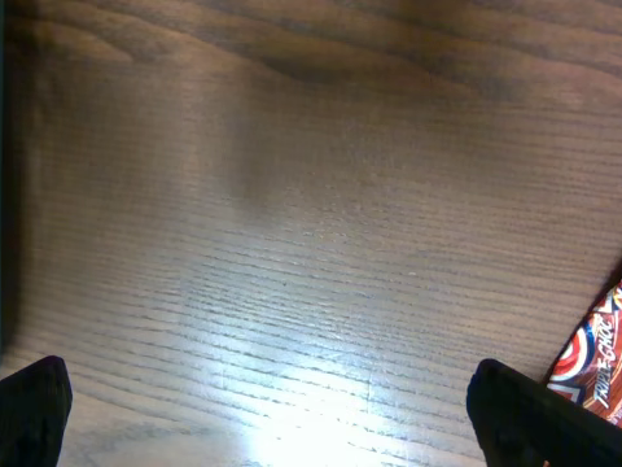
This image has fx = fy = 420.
Question: In gripper-forward terms, how far away is the brown snack bar from the tips (inches)?
Answer: About 2.9 in

Question: Would the gripper have to move left or right to meet the brown snack bar?
Answer: Right

